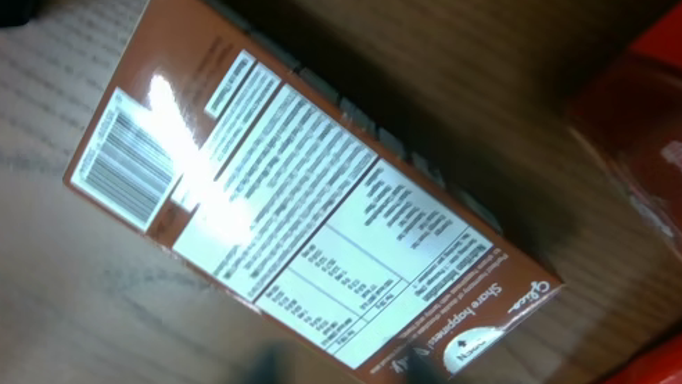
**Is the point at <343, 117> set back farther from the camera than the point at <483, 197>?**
no

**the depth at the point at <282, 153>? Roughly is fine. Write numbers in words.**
thirteen centimetres

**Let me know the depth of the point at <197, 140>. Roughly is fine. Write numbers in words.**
thirteen centimetres

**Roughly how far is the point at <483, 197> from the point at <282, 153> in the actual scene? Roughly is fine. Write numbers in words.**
seven centimetres

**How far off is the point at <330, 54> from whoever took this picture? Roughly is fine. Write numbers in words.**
fourteen centimetres

